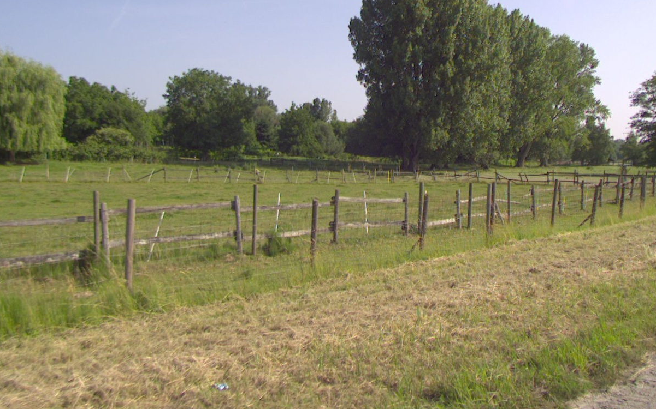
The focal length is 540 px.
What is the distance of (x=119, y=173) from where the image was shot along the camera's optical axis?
5621 centimetres

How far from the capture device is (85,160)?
7169cm

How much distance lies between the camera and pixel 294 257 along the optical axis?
12.2 metres

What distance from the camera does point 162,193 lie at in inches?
1480

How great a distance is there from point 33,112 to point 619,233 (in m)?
63.1

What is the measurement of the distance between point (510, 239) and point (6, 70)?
62003 mm

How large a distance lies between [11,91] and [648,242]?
64.8 meters

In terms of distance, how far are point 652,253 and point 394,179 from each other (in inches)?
1820

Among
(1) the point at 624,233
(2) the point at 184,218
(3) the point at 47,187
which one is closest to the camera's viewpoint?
(1) the point at 624,233

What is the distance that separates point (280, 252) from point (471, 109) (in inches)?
2755

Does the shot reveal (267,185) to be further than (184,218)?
Yes

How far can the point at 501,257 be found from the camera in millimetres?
10002

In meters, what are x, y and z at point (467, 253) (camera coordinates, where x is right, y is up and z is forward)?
(2.90, -0.98, 11.27)

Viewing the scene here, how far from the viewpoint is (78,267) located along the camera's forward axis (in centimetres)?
982

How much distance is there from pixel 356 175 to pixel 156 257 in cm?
5337

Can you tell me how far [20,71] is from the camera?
59.5 meters

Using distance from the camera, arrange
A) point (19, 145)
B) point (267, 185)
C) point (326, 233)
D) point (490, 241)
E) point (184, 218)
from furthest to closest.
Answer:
point (19, 145) → point (267, 185) → point (184, 218) → point (326, 233) → point (490, 241)

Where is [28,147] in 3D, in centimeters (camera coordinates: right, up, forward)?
(-3266, 605, 5950)

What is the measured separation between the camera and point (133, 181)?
45.6 metres

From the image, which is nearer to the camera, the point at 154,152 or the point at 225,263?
the point at 225,263

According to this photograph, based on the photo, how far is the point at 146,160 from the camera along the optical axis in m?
78.1

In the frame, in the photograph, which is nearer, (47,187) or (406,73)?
(47,187)

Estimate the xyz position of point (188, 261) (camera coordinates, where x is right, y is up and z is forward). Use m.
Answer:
(-2.80, -1.09, 11.08)
